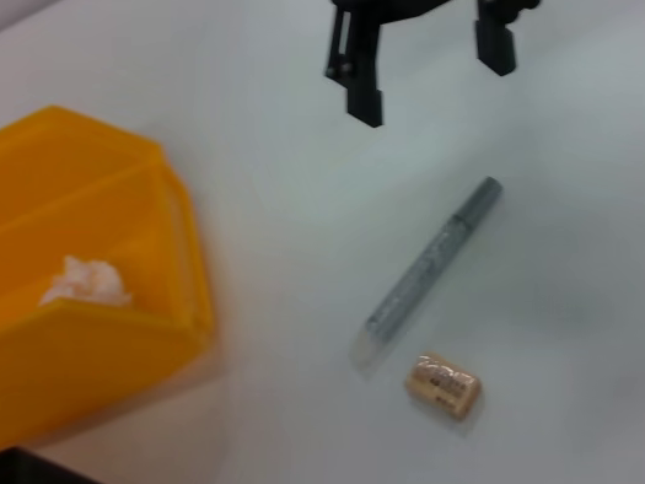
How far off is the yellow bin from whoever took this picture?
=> 34.8 centimetres
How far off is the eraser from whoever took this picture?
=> 37.8 centimetres
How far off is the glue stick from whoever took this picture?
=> 41.6 centimetres
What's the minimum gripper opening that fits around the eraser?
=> 2.3 centimetres
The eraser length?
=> 3.5 centimetres
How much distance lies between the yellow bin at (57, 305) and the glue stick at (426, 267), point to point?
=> 19.4 centimetres
